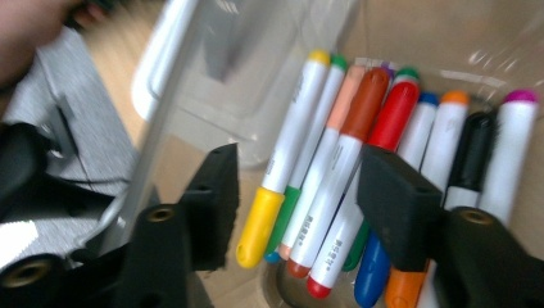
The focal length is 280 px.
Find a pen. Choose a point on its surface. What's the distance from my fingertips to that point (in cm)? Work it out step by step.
Where the fingertips would meet: pixel (293, 169), depth ≈ 11.2 cm
Pen: pixel (267, 202), depth ≈ 17.4 cm
Ahead = object depth - fingertip depth = 17.4 - 11.2 = 6.2 cm
Right of the fingertips ≈ -1.1 cm
Down from the fingertips ≈ 2.4 cm
Straight-line distance = √(ahead² + right² + down²) = √(6.2² + (-1.1)² + 2.4²) = 6.7 cm
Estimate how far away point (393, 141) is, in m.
0.16
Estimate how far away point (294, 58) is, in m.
0.22
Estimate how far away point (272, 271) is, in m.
0.20
